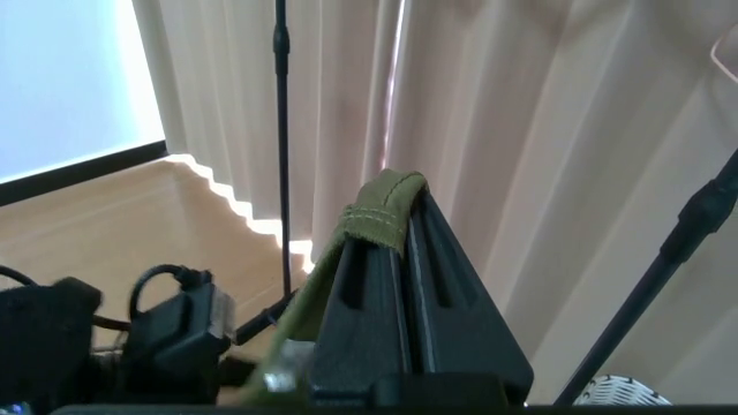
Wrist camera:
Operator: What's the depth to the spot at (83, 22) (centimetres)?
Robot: 140.7 centimetres
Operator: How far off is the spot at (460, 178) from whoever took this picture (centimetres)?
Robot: 75.9 centimetres
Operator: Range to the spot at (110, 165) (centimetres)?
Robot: 169.8 centimetres
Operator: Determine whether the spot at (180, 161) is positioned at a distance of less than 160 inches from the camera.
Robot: yes
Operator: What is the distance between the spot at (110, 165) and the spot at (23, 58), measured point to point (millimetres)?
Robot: 499 millimetres
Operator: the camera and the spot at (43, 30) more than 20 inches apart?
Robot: yes
